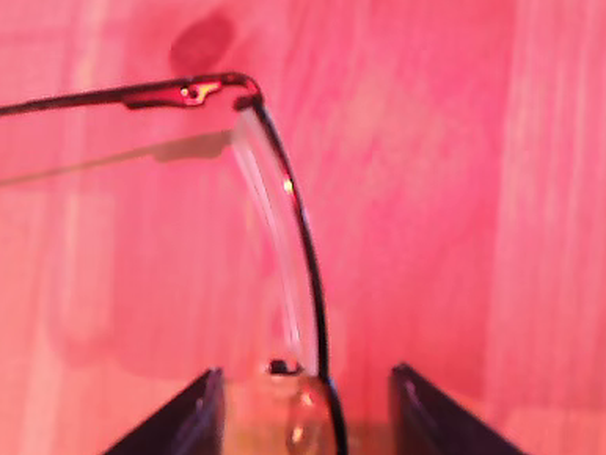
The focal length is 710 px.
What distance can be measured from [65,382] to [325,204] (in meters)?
0.07

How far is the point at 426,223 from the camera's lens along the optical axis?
14.7cm

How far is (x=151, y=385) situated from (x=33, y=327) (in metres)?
0.03

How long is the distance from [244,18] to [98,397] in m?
0.09

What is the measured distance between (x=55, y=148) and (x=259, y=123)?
0.150 ft

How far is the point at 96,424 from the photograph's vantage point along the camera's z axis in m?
0.15

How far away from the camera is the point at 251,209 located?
0.15 metres

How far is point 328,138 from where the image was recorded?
0.15 m

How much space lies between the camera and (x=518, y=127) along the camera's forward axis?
0.15m

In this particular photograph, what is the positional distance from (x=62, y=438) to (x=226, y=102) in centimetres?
8.0

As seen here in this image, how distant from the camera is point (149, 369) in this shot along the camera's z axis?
149mm

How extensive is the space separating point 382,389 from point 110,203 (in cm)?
7.0

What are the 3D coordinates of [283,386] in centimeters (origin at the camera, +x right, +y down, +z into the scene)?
(-0.4, 3.3, 14.6)

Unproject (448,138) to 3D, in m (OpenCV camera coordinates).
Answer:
(0.030, -0.018, 0.148)

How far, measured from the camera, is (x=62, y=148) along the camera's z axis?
0.15 meters

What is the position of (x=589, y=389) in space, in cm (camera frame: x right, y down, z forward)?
(5.6, 3.2, 14.1)

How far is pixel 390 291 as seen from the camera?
14.6cm

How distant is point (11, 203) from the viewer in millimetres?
155
